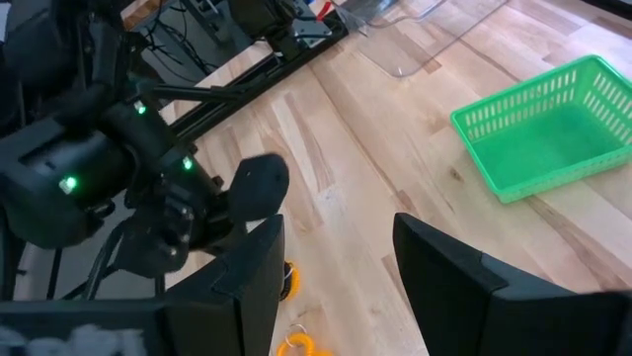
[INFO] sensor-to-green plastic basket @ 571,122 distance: 0.356 m.
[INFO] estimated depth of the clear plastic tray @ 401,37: 0.547 m.
